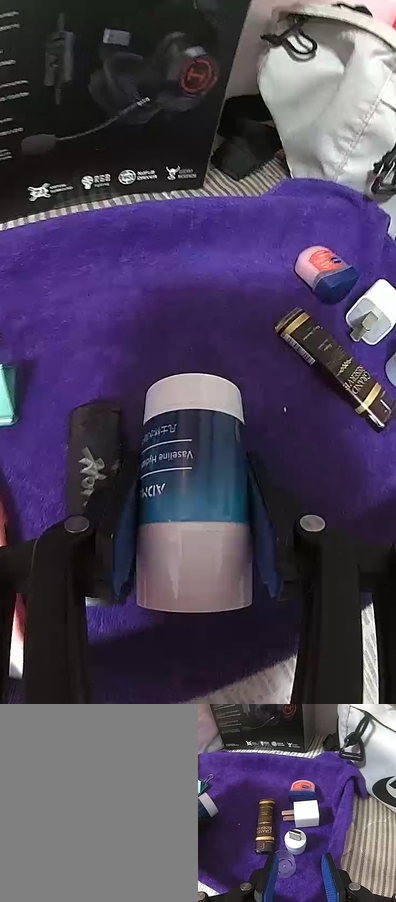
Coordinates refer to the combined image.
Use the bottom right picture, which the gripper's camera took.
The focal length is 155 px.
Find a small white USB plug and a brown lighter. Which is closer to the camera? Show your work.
Small white USB plug: at (295, 840), depth ~ 16.1 cm
Brown lighter: at (265, 826), depth ~ 18.7 cm
Compare the depths: 16.1 < 18.7
Closer to the camera: small white USB plug
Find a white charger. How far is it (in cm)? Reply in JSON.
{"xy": [305, 814], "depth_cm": 17.6}
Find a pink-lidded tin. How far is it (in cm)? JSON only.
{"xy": [303, 789], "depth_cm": 20.4}
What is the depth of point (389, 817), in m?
0.20
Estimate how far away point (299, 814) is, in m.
0.18
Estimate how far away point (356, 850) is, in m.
0.18
